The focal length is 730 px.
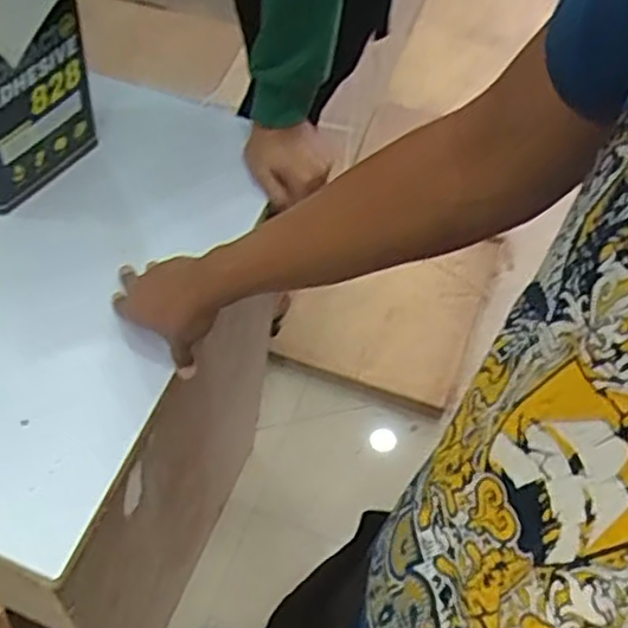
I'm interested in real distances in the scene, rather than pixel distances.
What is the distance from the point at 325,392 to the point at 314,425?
84 mm

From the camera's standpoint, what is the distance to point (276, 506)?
1541 mm

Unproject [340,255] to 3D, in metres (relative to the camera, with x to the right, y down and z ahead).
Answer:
(0.017, -0.040, 0.560)

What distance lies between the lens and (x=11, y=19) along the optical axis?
2.161 ft

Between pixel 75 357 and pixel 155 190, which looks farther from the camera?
pixel 155 190

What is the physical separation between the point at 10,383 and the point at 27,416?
0.05 meters

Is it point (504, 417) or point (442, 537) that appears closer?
point (504, 417)

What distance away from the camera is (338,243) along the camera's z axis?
0.55 m

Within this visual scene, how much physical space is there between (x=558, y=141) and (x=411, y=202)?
9.0 cm

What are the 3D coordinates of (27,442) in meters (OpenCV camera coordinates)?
(-0.270, 0.119, 0.652)

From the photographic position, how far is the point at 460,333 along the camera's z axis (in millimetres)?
1852

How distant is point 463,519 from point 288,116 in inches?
25.04

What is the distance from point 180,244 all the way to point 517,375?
26.82 inches

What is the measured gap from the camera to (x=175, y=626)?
4.340 feet

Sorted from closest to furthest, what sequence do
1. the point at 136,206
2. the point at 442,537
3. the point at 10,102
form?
the point at 442,537 < the point at 10,102 < the point at 136,206

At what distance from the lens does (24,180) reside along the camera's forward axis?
0.81 metres

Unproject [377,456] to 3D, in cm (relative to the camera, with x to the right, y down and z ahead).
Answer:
(14.0, 32.0, 164.8)

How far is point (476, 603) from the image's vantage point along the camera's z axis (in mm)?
302

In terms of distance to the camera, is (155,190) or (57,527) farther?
(155,190)

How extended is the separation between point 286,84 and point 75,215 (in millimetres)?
279

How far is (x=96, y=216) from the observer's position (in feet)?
2.91

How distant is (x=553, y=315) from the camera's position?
11.87 inches

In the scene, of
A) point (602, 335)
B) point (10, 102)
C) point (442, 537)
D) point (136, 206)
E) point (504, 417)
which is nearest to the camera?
point (602, 335)
